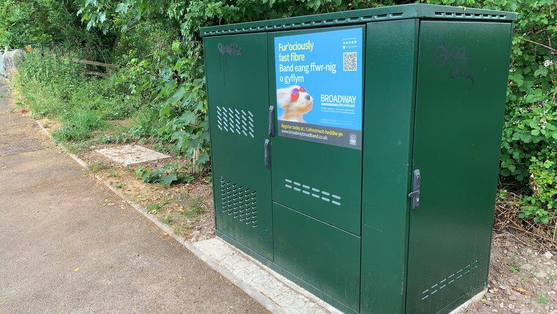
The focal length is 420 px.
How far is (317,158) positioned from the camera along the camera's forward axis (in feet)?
9.48

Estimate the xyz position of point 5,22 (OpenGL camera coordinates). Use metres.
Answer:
(-11.09, 5.47, -16.91)

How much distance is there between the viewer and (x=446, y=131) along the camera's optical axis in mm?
2477

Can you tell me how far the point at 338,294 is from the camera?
2936 mm

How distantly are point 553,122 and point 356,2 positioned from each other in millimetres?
2211

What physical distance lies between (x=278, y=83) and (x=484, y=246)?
1.89 metres

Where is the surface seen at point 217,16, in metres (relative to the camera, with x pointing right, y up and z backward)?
(-0.66, 1.50, -4.46)

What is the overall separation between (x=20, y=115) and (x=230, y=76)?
35.3ft

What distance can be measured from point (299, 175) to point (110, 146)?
6.11 metres

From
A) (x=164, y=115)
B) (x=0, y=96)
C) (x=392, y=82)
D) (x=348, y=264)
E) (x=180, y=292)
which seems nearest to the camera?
(x=392, y=82)

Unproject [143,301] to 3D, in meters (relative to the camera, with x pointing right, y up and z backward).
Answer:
(-1.06, -1.13, -3.28)

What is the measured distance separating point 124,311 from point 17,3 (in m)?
16.8

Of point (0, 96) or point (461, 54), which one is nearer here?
point (461, 54)

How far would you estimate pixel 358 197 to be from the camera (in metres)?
2.64

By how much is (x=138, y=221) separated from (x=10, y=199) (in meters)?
2.19

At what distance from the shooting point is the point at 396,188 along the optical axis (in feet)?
7.83

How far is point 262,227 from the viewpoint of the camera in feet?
11.8

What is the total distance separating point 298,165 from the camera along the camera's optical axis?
3.07 metres

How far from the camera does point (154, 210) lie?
5.01 m

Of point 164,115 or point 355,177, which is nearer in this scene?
point 355,177

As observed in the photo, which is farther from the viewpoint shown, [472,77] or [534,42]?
[534,42]

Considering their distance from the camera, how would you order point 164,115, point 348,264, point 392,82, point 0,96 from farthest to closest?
point 0,96
point 164,115
point 348,264
point 392,82

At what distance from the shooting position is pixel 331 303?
119 inches
